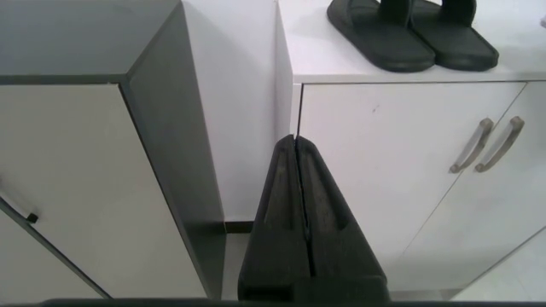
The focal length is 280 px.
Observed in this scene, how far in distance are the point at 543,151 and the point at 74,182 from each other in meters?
0.64

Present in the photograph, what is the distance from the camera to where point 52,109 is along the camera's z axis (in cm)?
30.1

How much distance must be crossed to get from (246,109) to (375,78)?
0.38m

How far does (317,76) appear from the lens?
0.944 feet

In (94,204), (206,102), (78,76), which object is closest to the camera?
(78,76)

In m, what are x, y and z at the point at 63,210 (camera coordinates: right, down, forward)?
(-0.318, 0.080, 0.423)

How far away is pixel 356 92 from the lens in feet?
0.97

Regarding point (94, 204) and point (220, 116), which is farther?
point (220, 116)

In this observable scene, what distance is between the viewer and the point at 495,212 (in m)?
0.48

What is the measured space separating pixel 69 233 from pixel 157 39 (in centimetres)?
35.5

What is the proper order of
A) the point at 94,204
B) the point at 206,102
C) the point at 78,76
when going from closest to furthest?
1. the point at 78,76
2. the point at 94,204
3. the point at 206,102

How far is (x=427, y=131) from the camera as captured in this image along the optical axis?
0.34 metres

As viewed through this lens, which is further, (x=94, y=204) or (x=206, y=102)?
(x=206, y=102)

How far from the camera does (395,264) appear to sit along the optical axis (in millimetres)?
627

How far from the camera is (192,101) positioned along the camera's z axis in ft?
1.76

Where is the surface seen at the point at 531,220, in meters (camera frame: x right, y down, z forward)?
(0.477, 0.115, 0.507)

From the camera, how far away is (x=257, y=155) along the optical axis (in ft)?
2.37

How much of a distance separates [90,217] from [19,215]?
10.6cm

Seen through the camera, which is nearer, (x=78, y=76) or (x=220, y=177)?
(x=78, y=76)

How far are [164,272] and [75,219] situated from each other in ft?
0.68

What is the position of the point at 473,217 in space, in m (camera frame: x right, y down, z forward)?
(0.359, 0.107, 0.492)

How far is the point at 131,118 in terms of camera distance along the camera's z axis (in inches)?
12.45

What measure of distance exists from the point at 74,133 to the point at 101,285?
435mm
